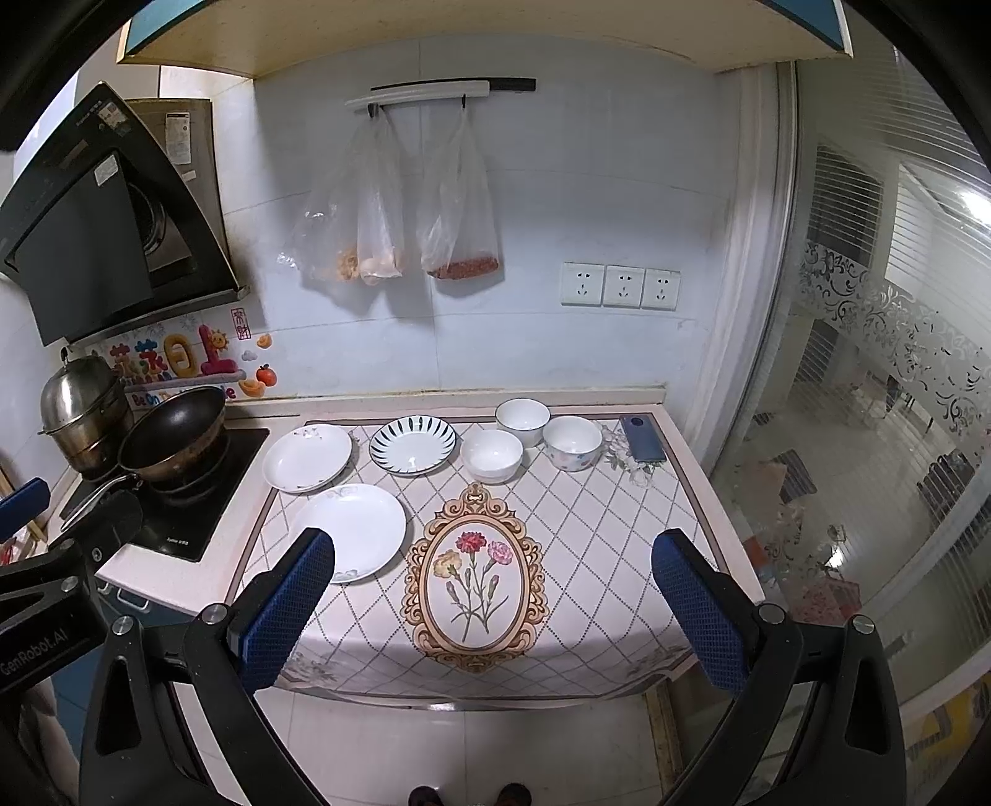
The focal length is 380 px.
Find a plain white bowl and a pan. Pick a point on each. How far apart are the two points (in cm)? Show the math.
Plain white bowl: pixel (493, 454), depth ~ 72.8 cm
Pan: pixel (166, 443), depth ~ 67.7 cm
Difference across the image ~ 79.5 cm
Depth difference = 72.8 - 67.7 = 5.1 cm
Total distance = sqrt(difference across the image**2 + depth difference**2) = sqrt(79.5**2 + 5.1**2) = 79.7 cm
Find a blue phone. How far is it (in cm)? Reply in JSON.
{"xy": [641, 434], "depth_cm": 79.5}
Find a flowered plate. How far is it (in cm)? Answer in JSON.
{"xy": [410, 446], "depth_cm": 78.3}
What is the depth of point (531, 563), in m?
0.56
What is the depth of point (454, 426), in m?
0.83
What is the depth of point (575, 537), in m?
0.60
